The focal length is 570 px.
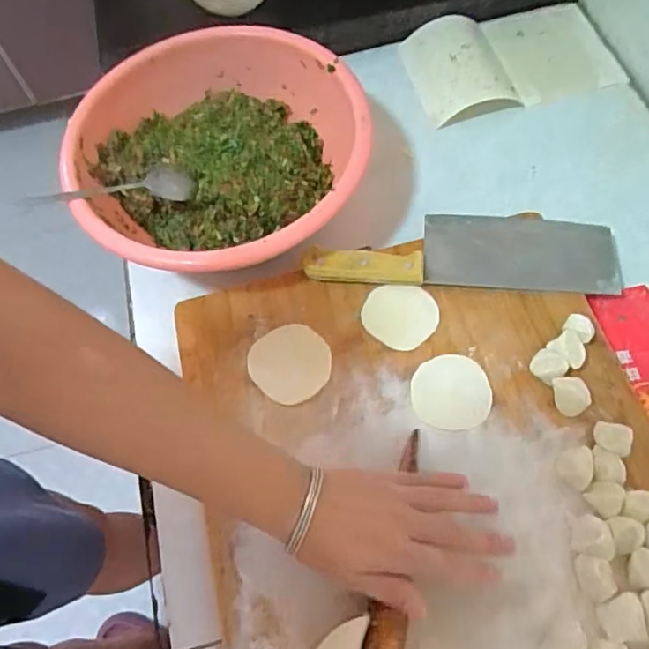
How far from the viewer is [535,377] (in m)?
0.478

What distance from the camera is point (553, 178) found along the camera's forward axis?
0.606 m

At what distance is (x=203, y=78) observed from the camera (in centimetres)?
63.0

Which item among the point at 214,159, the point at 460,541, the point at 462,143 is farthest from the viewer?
the point at 462,143

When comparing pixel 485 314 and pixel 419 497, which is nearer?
pixel 419 497

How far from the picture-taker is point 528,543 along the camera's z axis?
1.410 ft

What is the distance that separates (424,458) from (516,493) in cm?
7.5

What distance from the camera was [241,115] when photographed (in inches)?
23.71

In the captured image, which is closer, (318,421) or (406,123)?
(318,421)

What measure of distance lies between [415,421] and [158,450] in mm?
223

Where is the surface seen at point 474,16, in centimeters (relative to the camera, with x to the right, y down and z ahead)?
(18.5, -38.0, 70.4)

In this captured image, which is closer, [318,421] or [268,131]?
[318,421]

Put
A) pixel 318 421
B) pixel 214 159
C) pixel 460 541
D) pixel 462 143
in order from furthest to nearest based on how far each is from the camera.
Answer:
pixel 462 143
pixel 214 159
pixel 318 421
pixel 460 541

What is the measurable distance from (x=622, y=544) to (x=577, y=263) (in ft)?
0.795

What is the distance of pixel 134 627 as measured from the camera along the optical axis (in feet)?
3.434

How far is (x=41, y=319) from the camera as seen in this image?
0.299 m

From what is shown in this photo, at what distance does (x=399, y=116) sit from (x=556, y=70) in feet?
0.661

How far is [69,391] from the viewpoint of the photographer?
312 mm

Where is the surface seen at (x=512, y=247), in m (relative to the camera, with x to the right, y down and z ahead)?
(0.177, -0.072, 0.536)

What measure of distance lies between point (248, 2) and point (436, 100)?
0.776 feet

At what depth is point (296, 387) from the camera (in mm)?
500

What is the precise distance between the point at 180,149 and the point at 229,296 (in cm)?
15.9

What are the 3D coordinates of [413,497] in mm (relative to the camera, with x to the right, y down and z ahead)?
(63, 122, 403)
